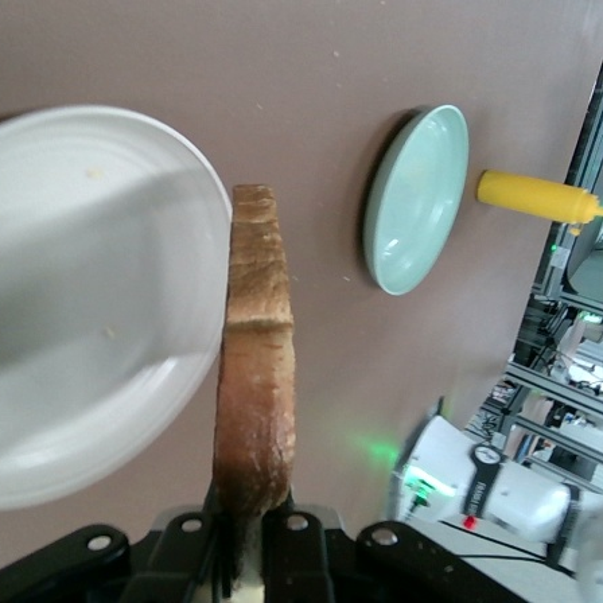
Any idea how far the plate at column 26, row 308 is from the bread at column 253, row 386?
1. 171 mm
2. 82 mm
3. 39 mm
1
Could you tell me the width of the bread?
18 mm
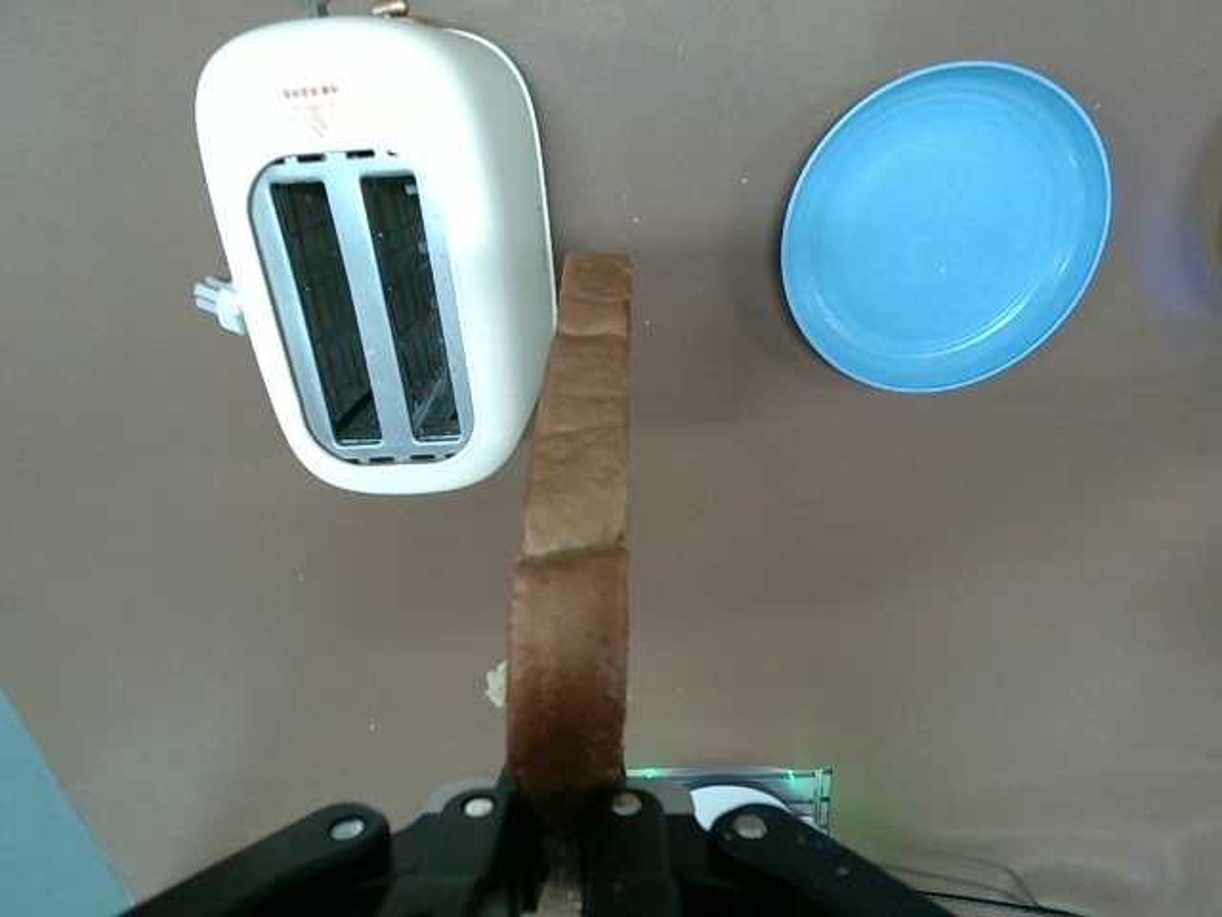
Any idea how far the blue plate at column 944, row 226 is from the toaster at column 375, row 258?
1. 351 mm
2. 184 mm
1
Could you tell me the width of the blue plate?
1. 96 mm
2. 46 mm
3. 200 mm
3
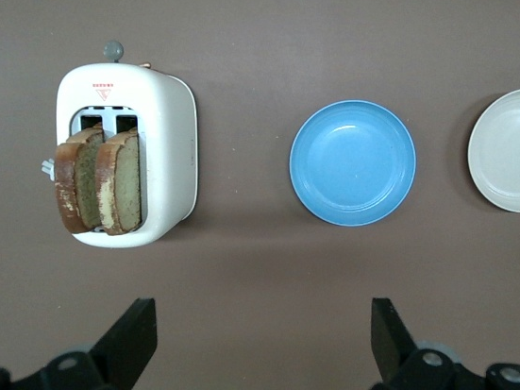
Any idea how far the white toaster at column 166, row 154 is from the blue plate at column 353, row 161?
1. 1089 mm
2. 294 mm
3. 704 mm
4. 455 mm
2
